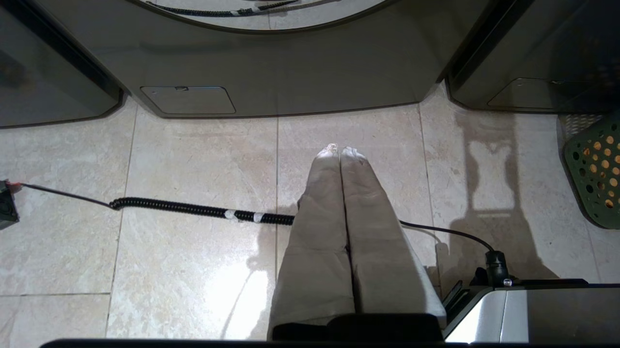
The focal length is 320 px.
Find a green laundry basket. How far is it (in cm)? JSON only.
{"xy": [593, 148], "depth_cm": 61.8}
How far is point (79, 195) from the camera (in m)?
0.680
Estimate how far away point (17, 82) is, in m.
0.564
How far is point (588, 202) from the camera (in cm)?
64.2
